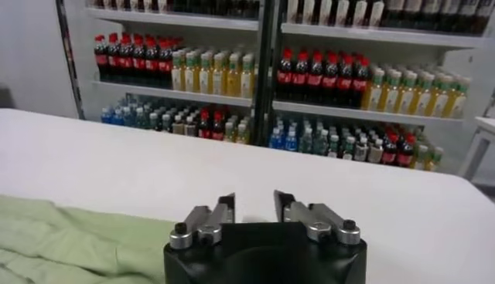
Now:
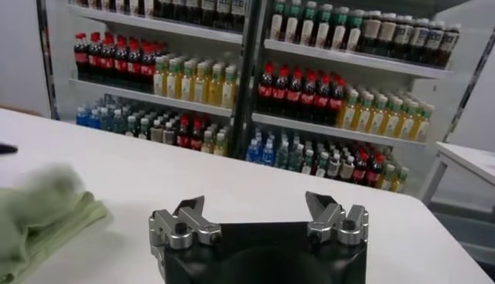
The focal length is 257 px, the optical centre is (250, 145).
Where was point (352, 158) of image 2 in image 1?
[380, 141]
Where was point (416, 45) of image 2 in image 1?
[448, 13]
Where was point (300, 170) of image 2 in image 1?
[326, 155]
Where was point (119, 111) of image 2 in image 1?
[141, 109]
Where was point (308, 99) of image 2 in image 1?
[331, 83]
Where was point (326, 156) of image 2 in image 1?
[352, 140]
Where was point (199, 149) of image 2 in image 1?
[221, 140]
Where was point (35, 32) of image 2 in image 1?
[58, 39]
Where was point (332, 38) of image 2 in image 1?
[353, 14]
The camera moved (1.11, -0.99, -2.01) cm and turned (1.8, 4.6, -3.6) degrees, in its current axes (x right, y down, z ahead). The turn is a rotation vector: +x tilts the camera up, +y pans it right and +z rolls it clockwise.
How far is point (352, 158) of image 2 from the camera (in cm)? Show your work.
In image 1: (380, 141)
Lens distortion: small
Without the rotation = (380, 141) rotated by (-1.8, -4.6, 3.6) degrees = (355, 156)
Shift in x = 355 − 352 = 3 px, too small to triangulate
Depth by eye ≈ 132.4 cm
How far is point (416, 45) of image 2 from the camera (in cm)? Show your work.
In image 1: (448, 13)
Lens distortion: small
Without the rotation = (448, 13) rotated by (-1.8, -4.6, 3.6) degrees = (421, 41)
Shift in x = 421 − 416 = 5 px, too small to triangulate
Depth by eye ≈ 115.1 cm
